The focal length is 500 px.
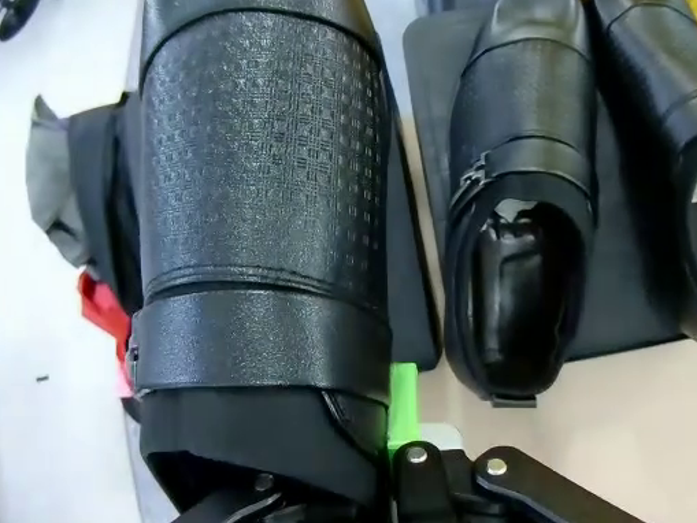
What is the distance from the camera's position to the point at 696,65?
217 mm

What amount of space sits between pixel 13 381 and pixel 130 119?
1635 millimetres

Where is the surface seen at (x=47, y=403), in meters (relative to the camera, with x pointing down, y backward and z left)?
(0.542, -1.625, 1.171)

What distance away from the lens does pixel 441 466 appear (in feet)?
0.329

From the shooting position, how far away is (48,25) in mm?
1915

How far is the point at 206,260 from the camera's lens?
10.4cm

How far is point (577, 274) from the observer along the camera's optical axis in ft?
0.800

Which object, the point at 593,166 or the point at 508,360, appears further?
the point at 508,360

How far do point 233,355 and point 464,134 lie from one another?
219 mm

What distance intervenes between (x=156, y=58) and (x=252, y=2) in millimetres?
29

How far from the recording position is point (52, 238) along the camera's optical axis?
80.8cm

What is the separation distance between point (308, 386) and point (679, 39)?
0.285 meters

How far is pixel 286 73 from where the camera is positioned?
11.1 cm

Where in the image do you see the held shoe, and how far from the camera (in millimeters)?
[262, 197], 106 millimeters

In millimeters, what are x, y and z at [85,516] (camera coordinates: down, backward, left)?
(950, -1511, 1001)

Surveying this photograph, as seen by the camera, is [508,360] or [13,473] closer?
[508,360]

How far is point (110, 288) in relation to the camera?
82.2 centimetres
